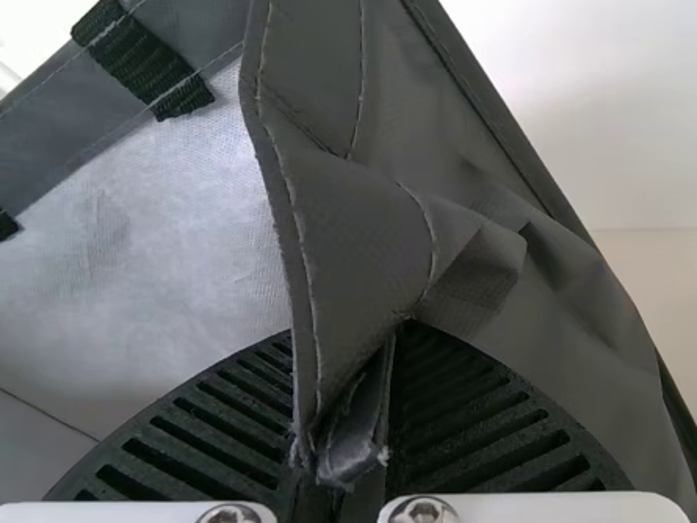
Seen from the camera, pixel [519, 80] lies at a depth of 17.0 in.
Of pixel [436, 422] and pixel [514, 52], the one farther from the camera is pixel [514, 52].
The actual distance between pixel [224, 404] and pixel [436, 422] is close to 1.2 in.
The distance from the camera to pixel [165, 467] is 3.3 in.
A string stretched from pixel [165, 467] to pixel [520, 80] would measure 16.0 in.
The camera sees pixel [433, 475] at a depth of 3.1 in.
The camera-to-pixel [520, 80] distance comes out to 17.0 in.
